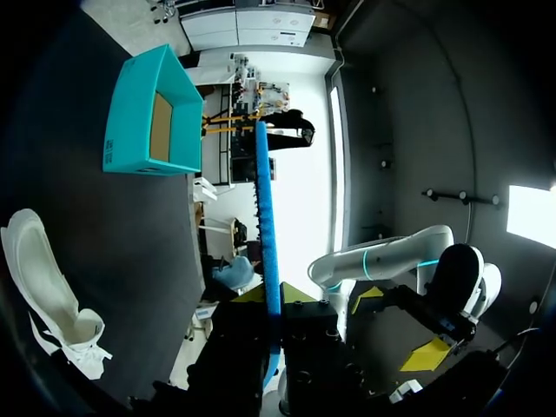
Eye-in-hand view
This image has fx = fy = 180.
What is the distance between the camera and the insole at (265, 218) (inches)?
3 inches.
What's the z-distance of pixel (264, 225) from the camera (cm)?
9 centimetres.
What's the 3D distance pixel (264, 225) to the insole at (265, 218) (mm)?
3 millimetres.
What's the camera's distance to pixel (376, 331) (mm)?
2751 millimetres.
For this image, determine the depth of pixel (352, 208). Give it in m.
3.04 metres.
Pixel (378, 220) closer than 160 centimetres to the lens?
No.
